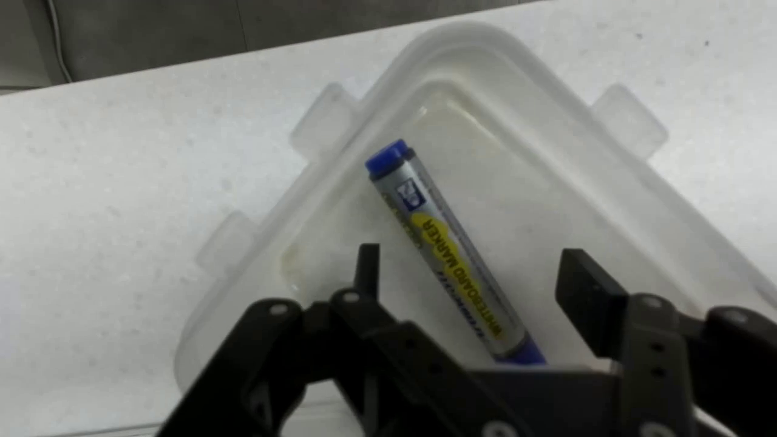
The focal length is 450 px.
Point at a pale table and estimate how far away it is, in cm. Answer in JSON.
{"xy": [109, 182], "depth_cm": 18.2}
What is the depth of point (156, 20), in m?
1.01
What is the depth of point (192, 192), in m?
0.18
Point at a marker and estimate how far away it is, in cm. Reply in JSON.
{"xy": [451, 254], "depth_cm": 16.1}
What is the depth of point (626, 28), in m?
0.16
